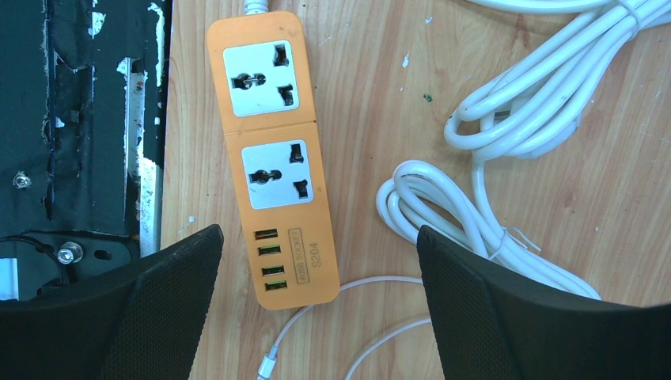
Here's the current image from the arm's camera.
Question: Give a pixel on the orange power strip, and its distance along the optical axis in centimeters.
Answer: column 273, row 158, 17.9cm

